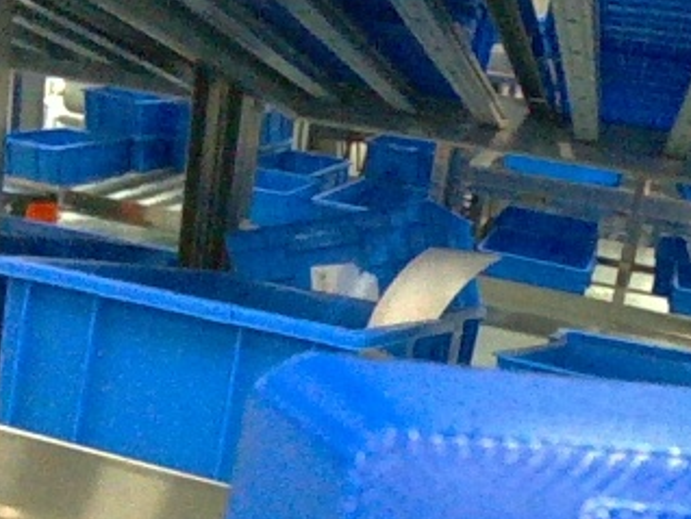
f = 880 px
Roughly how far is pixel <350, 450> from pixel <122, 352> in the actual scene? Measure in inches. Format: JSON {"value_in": 29.3}
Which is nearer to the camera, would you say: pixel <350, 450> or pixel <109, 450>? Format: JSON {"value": "pixel <350, 450>"}
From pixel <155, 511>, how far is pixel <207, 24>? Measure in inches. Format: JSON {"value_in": 29.4}
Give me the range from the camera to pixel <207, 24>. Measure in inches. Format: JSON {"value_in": 50.2}
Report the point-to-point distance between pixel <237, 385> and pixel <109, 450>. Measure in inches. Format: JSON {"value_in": 5.6}
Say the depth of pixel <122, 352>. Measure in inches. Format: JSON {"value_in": 31.1}
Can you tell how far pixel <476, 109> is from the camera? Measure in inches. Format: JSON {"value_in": 57.1}
